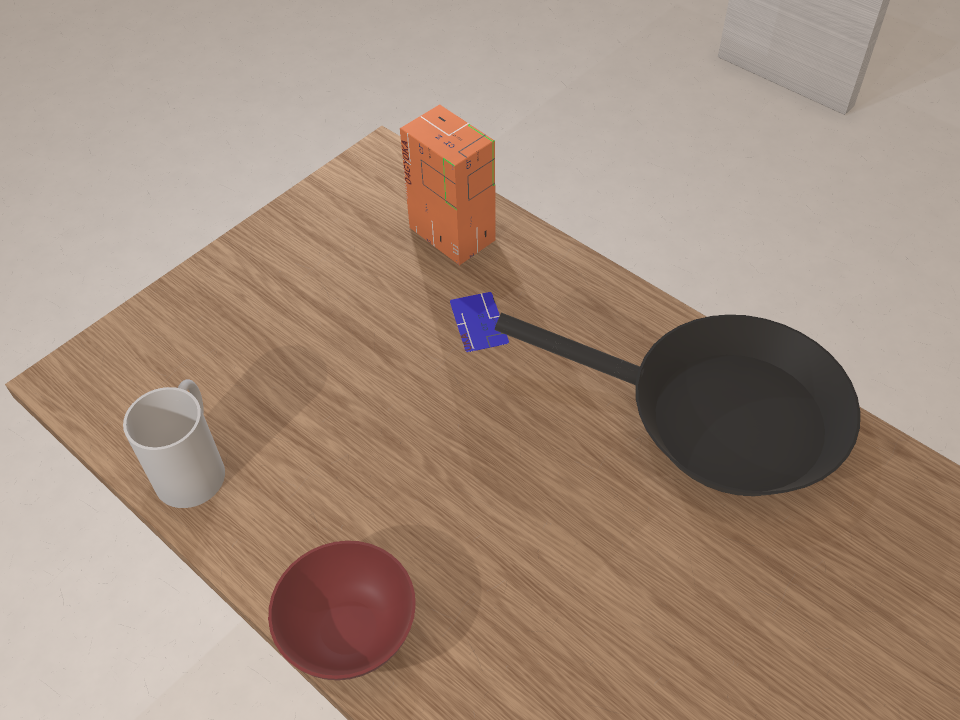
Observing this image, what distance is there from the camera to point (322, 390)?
1159mm

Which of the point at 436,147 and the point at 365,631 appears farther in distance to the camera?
the point at 436,147

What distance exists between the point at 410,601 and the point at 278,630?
12.6cm

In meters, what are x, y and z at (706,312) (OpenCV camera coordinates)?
(0.504, -0.106, 2.229)

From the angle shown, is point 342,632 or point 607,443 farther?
point 607,443

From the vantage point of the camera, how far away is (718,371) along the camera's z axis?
45.71 inches

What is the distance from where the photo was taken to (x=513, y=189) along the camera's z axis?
98.00 inches

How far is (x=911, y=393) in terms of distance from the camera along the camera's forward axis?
6.829ft

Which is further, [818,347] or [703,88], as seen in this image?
[703,88]

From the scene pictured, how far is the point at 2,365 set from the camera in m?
2.171

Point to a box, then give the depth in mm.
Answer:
[449,183], 1180 mm

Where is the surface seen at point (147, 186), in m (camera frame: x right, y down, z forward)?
(-0.836, -0.436, 2.520)

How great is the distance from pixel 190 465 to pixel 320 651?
0.229m

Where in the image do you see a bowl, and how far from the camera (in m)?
(342, 610), 0.986 m

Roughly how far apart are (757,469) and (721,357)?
0.508ft

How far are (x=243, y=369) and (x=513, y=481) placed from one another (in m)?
0.352

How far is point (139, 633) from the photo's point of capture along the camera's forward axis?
1.786m

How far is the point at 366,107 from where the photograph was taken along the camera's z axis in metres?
2.701

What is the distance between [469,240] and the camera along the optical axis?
1.261m
